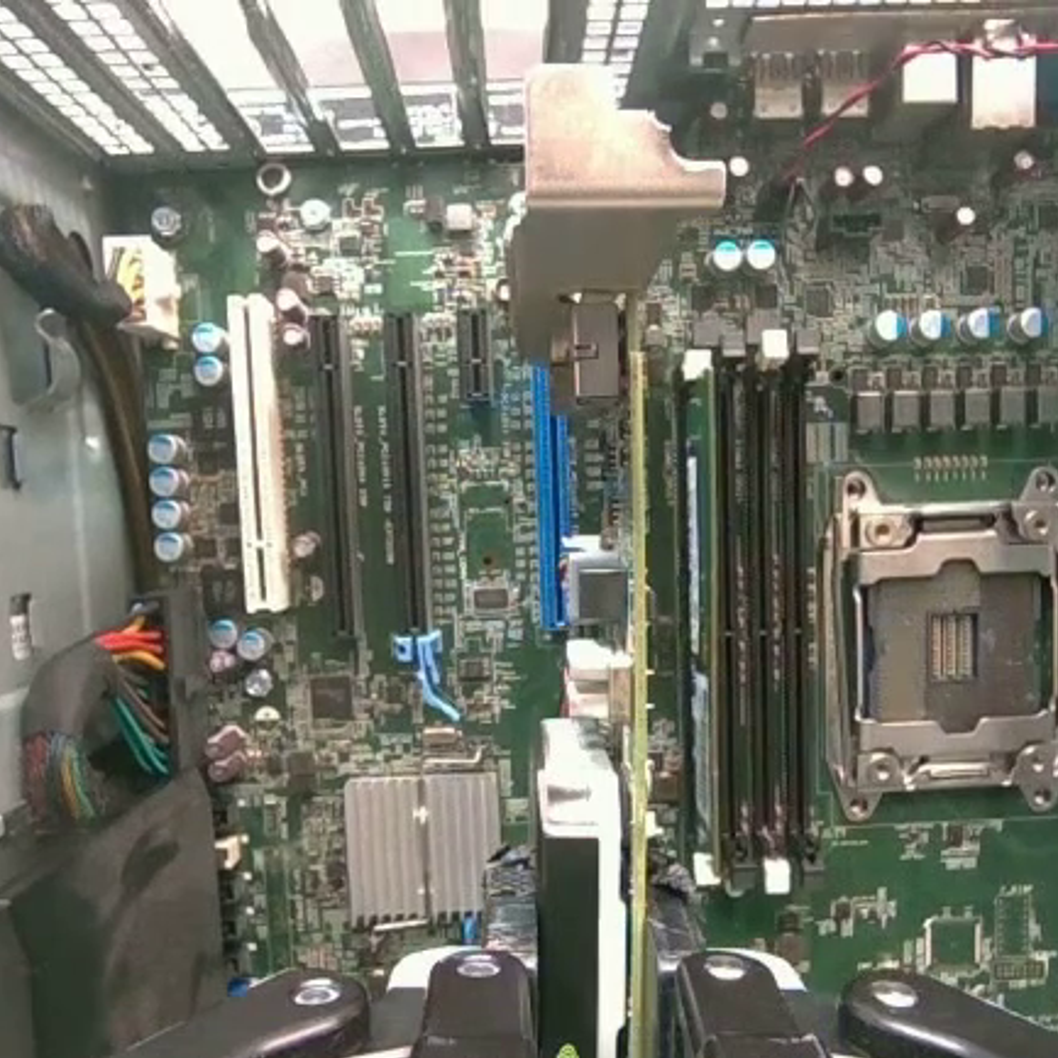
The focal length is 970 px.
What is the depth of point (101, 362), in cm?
25.6
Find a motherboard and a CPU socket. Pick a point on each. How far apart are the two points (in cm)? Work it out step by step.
Motherboard: pixel (939, 331), depth ≈ 26.7 cm
CPU socket: pixel (949, 599), depth ≈ 27.9 cm
Offset in the image plane ≈ 7.5 cm
Depth offset = 27.9 − 26.7 = 1.2 cm
Distance = √(offset in the image plane² + depth offset²) = √(7.5² + 1.2²) = 7.6 cm
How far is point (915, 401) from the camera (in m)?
0.270
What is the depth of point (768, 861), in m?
0.272
